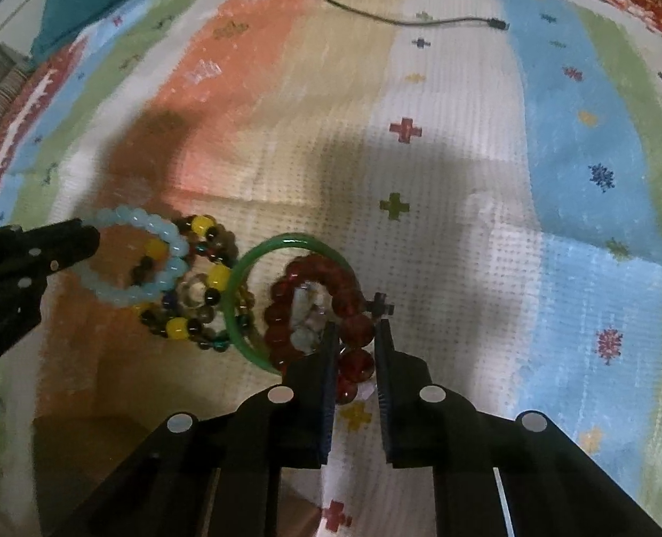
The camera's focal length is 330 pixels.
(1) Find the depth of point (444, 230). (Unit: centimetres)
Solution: 16.7 centimetres.
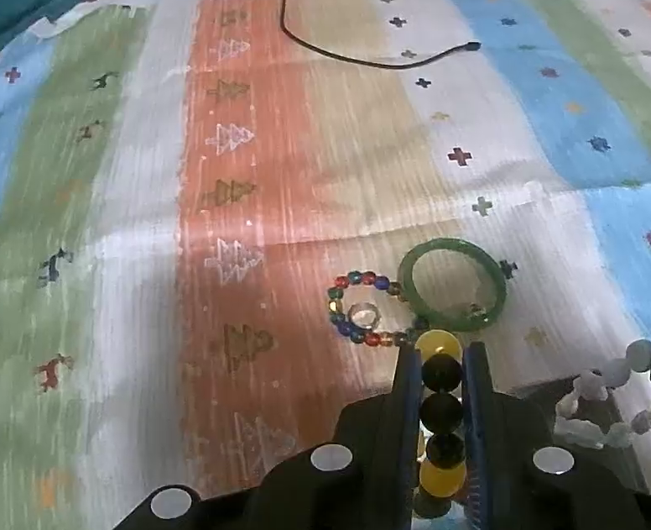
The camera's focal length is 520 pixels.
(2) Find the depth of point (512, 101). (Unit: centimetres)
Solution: 46.2 centimetres.
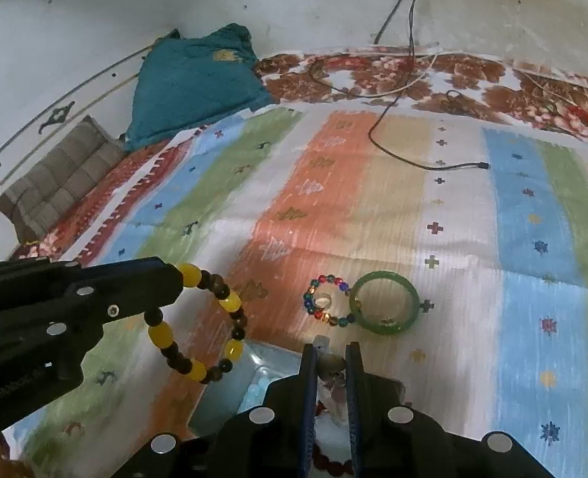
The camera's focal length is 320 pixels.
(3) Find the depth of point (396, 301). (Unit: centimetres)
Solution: 31.3 centimetres.
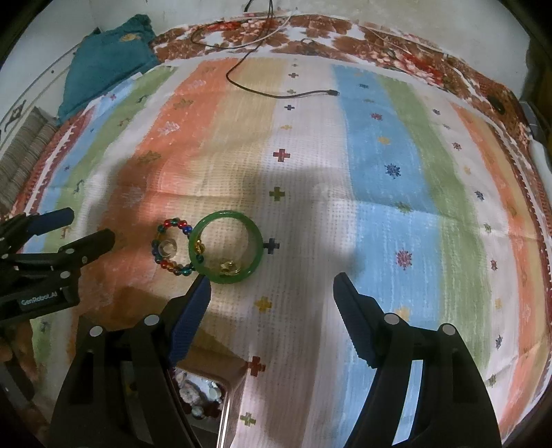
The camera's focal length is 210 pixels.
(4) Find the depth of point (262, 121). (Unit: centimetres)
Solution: 27.9 centimetres.
